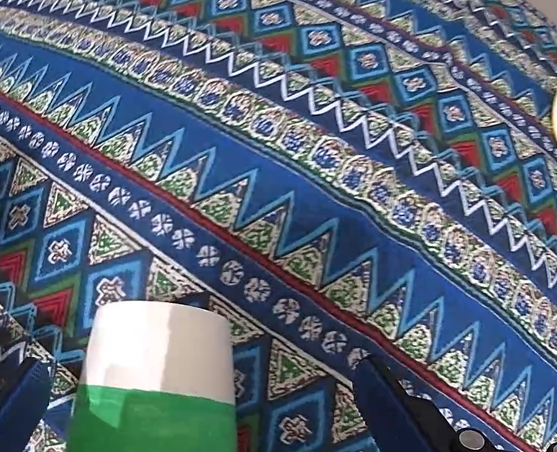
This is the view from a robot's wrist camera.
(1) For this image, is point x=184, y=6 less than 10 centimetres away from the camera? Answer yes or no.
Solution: no
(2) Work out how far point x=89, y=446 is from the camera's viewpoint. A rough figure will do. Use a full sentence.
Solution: The depth of point x=89, y=446 is 9 centimetres.
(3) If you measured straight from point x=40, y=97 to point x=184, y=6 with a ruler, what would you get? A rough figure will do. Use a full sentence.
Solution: Measured point to point, point x=40, y=97 and point x=184, y=6 are 12 centimetres apart.
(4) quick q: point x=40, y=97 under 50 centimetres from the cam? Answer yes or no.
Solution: yes
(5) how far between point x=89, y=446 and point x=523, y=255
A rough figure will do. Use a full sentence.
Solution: Measured in 3D, the distance from point x=89, y=446 to point x=523, y=255 is 23 centimetres.
